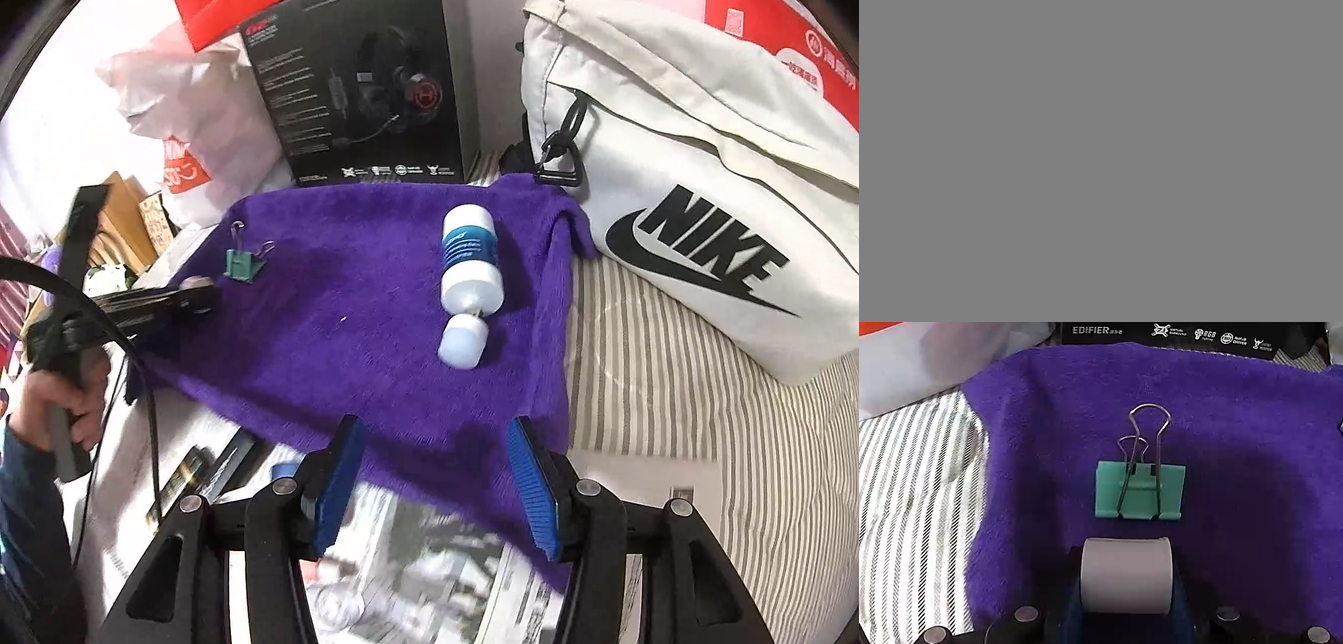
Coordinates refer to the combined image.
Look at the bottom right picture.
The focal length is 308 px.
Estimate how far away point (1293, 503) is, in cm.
16.6
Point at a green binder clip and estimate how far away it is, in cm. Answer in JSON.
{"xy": [1139, 490], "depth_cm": 14.1}
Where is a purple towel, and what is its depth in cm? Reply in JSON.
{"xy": [1255, 456], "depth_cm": 18.2}
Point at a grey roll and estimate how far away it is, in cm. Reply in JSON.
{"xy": [1125, 575], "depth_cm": 9.7}
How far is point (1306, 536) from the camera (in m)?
0.15
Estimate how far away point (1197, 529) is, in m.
0.15
